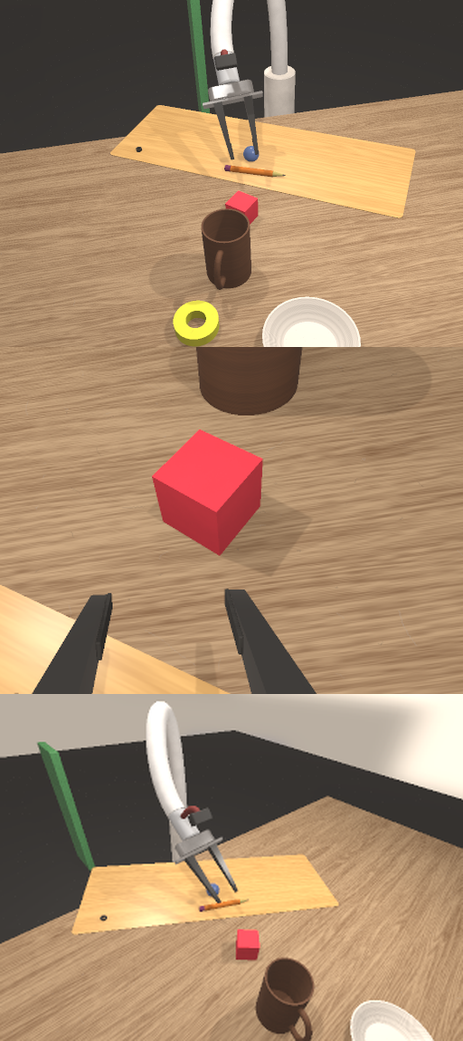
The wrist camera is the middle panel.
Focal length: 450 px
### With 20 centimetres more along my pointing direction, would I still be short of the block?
Nope.

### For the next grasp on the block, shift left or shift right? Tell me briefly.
The block is positioned to the gripper's right.

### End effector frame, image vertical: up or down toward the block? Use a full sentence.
To be aimed dead at the block, I should move in my camera view up.

